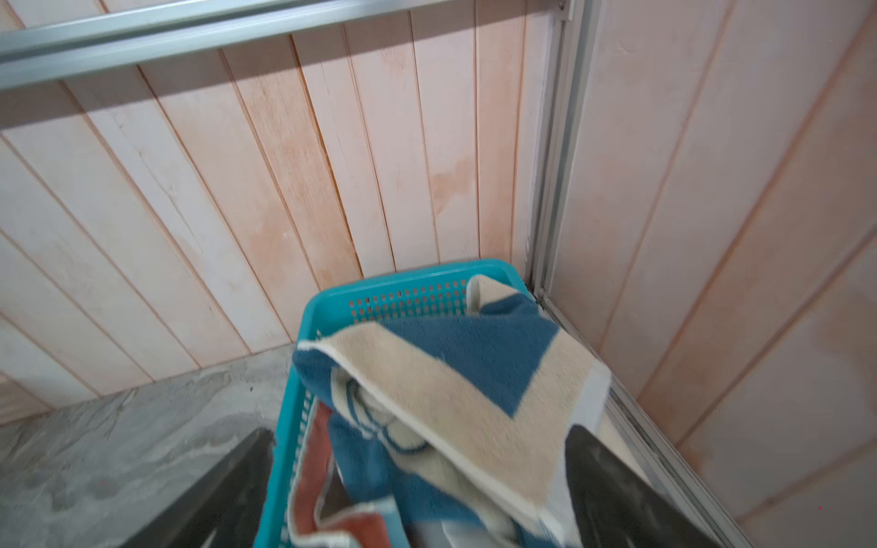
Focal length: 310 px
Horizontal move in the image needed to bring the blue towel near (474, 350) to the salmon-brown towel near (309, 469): left.
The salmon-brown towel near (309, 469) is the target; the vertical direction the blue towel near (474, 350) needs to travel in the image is down.
